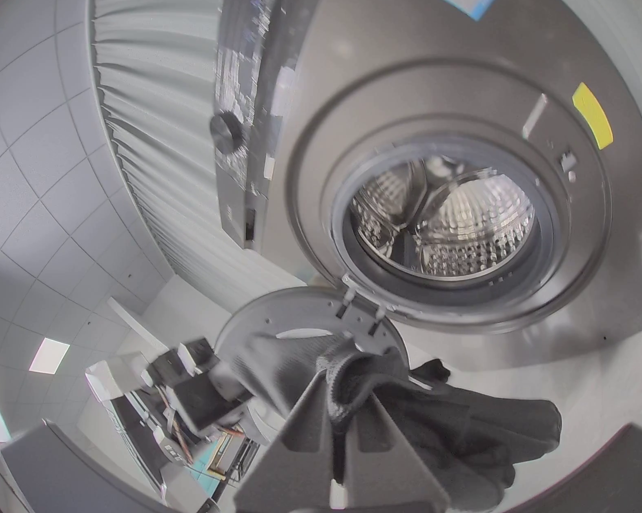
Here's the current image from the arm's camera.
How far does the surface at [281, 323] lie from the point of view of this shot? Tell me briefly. The distance from the camera to the surface at [281, 323] is 41.4 centimeters.
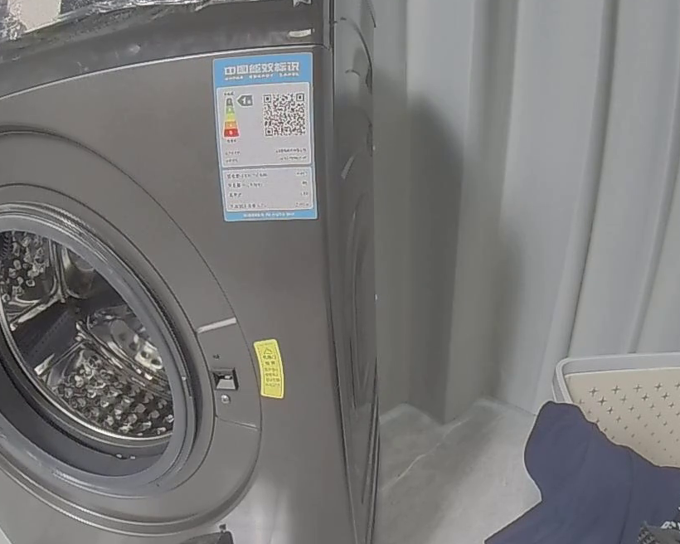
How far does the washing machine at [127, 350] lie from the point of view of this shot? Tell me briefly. The distance from the camera to the washing machine at [127, 350] is 71.4 centimeters.
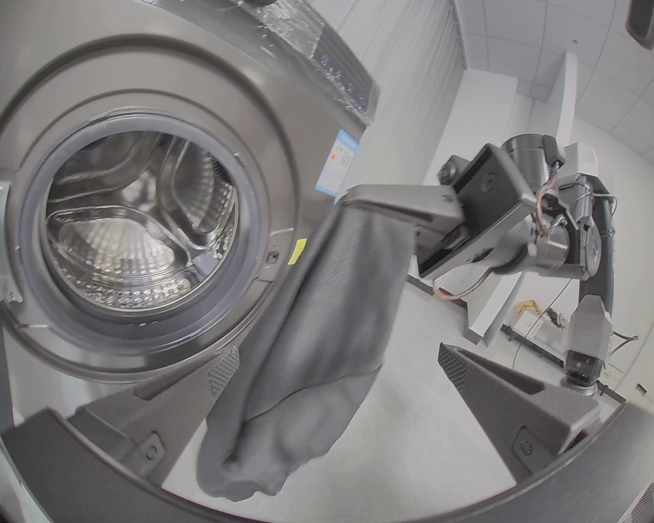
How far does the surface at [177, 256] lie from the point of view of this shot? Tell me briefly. The distance from the camera to the surface at [177, 256] is 51.2 centimeters.
